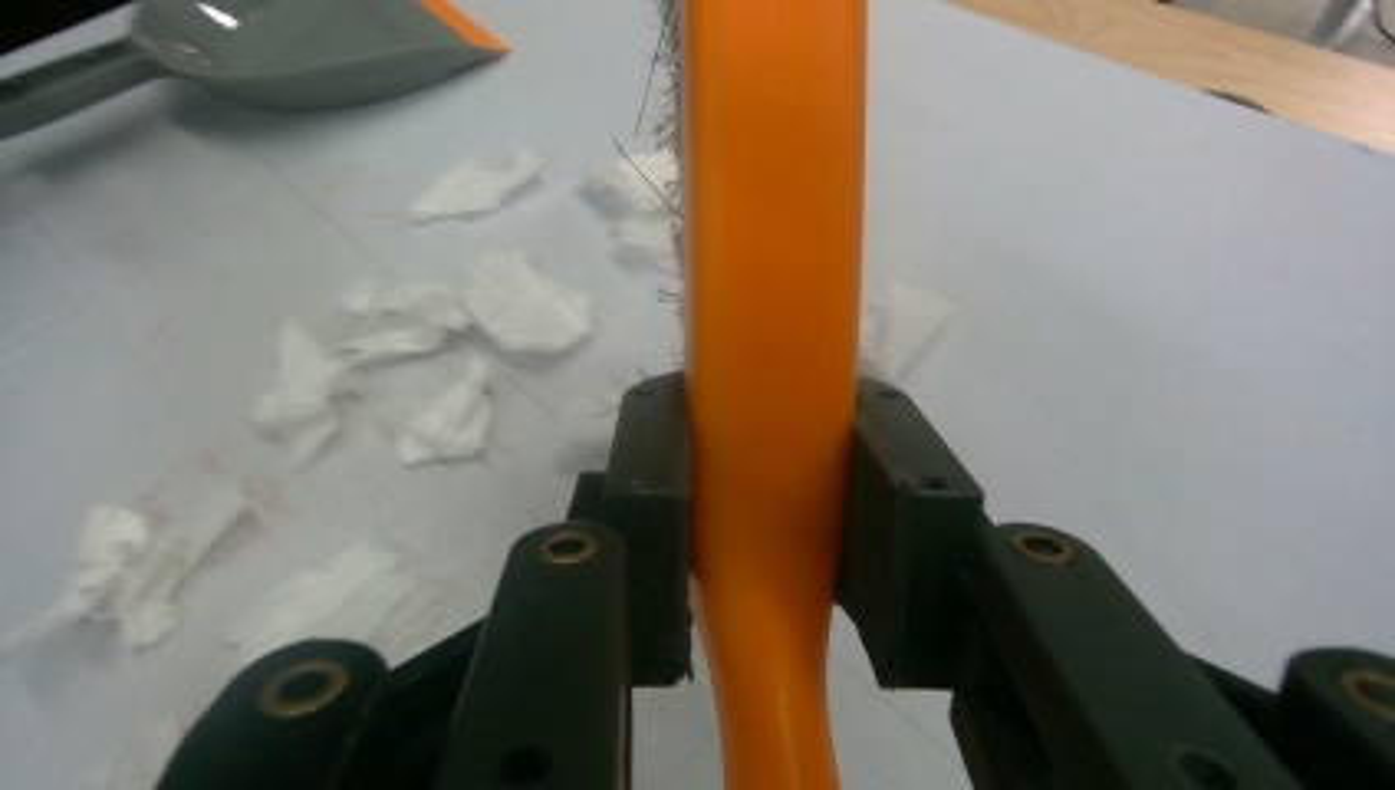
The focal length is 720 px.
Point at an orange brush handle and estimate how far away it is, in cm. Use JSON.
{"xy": [771, 51], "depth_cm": 8.2}
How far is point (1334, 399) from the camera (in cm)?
22.3
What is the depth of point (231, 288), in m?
0.295
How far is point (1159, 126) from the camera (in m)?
0.300
